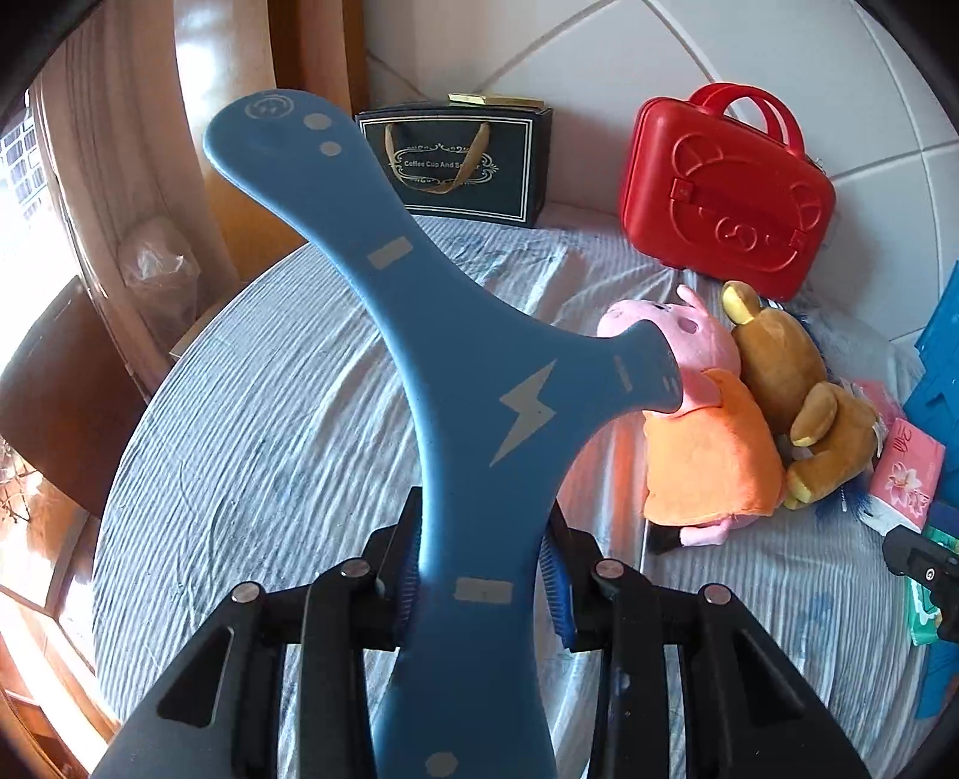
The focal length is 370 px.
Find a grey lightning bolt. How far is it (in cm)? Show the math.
Location: (521, 398)
Edges: (507, 393), (536, 430)
Span in the image = √((536 - 507)² + (430 - 393)²) = 47 px
Actual span ≈ 1.3 cm
Depth = focal length × actual span / span in the image = 370 × 1.3 / 47 = 10.2 cm
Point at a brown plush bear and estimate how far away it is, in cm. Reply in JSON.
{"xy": [784, 369], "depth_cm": 19.6}
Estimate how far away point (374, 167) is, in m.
0.089
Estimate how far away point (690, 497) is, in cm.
18.4
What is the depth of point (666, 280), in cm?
40.1
